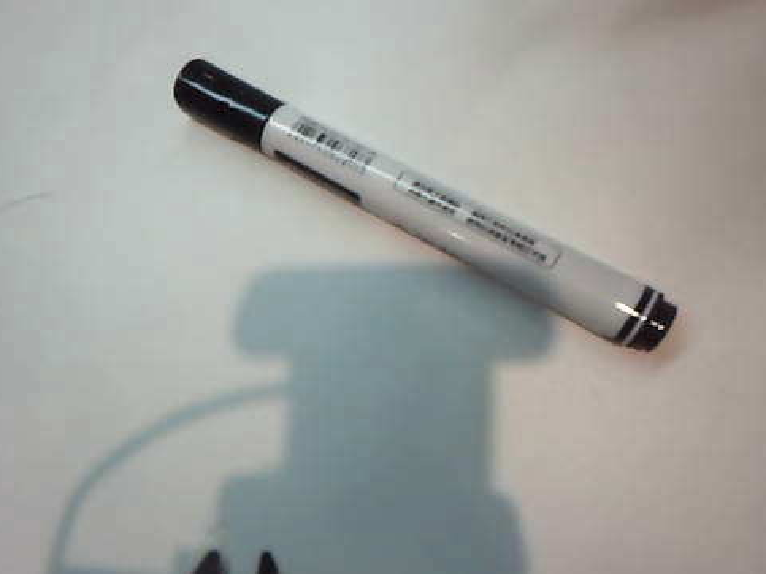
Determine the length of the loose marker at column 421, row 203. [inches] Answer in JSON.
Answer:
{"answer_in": 5.6}
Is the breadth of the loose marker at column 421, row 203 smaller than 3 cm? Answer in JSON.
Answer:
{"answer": true}
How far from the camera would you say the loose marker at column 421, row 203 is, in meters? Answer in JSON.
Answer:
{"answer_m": 0.181}
